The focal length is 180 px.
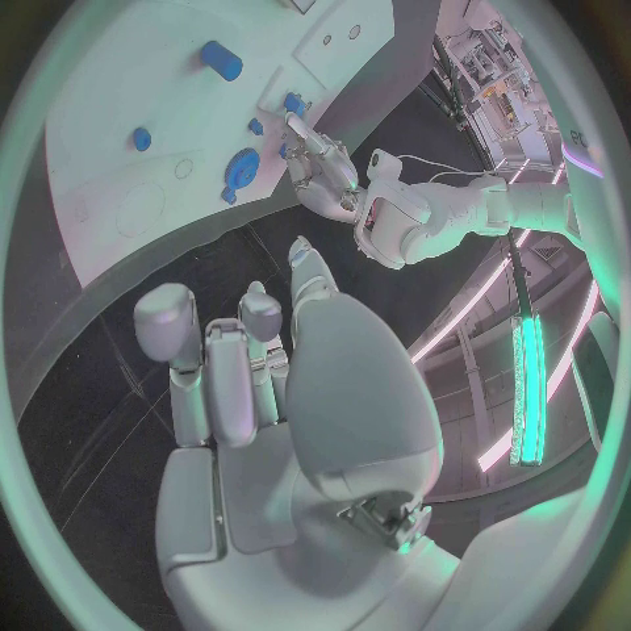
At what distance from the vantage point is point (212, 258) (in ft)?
2.367

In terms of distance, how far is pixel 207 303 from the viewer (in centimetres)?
68.6

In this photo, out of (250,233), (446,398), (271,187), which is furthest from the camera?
(446,398)

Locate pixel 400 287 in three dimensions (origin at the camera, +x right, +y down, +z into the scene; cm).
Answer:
(60.3, -14.6, 108.7)

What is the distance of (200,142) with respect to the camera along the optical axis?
0.447 feet

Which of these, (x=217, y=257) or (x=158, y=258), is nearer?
(x=158, y=258)

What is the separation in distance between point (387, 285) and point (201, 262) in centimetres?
106.1

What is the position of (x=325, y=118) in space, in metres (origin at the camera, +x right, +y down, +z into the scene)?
(0.031, -0.316, 0.274)

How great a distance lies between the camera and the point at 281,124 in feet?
0.699

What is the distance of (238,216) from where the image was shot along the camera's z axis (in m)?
0.351

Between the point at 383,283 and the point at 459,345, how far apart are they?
87.29 inches

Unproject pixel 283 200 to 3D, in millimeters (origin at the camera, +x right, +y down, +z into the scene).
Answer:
(-79, -273, 484)

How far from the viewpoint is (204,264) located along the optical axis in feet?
2.272

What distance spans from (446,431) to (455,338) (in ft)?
3.771

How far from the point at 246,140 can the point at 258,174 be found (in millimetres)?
93

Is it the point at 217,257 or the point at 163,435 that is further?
the point at 217,257

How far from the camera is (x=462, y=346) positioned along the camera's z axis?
197.2cm

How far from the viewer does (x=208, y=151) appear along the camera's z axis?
0.157 m

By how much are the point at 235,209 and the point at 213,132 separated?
7.25 inches

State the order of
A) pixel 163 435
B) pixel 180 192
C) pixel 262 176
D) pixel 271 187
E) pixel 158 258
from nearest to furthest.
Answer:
pixel 180 192 < pixel 158 258 < pixel 262 176 < pixel 271 187 < pixel 163 435

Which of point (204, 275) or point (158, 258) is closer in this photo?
point (158, 258)

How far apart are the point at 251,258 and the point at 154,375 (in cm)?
62.2

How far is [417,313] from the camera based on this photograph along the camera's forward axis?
3.731ft
